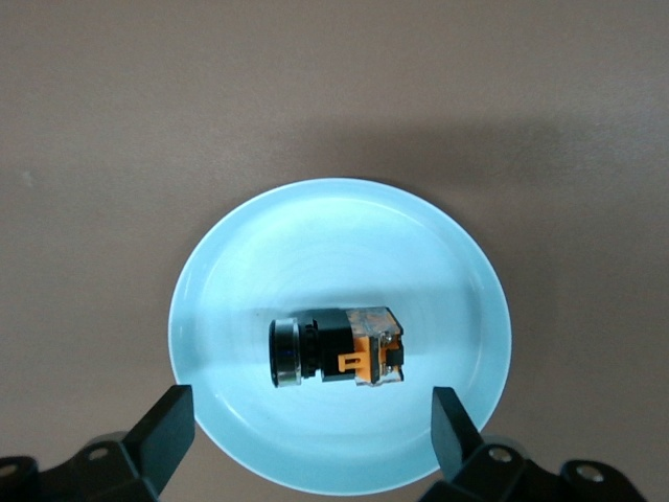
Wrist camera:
Query: how far do I still have to push forward to be even with the light blue plate at pixel <418, 242>
(in inches) Leave out the unit.
Result: 2.0
Query: how much further does the gripper need to advance to be level with the orange switch at pixel <335, 351>
(in inches) Leave out the unit.
Result: 1.3
Query: What's the lateral misalignment of the orange switch at pixel <335, 351> relative to the jaws in inches?
Result: right: 0.3
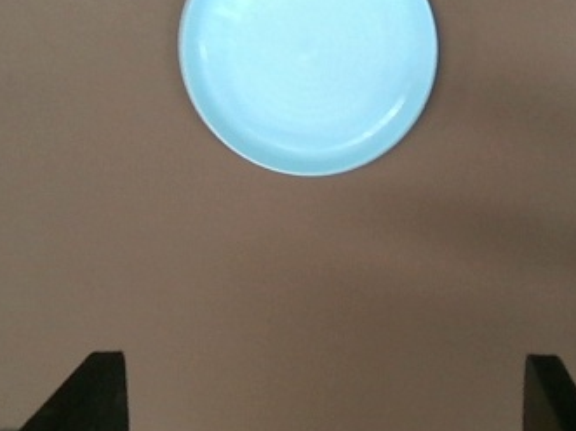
Query: how far do I still have to push forward to be even with the blue plate at pixel <307, 46>
(in inches) Leave out the unit.
Result: 13.6
Query: What's the lateral misalignment of the blue plate at pixel <307, 46> relative to the jaws in inches?
Result: left: 1.4
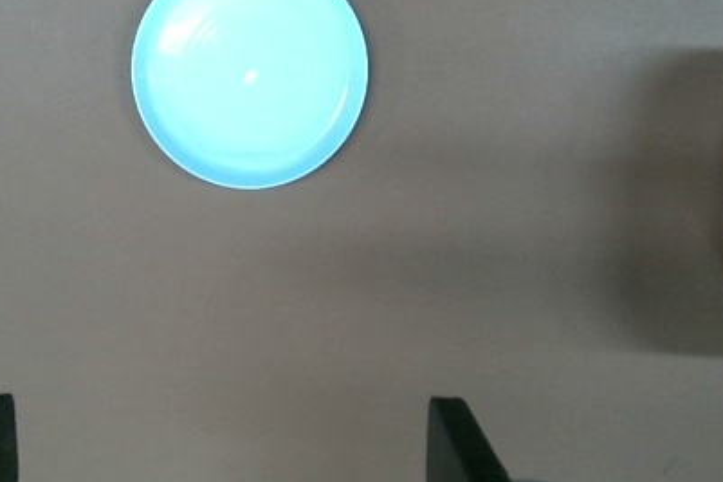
Query: how far do I still have to push forward to be even with the blue plate at pixel <224, 156>
(in inches) Leave out the unit.
Result: 16.2
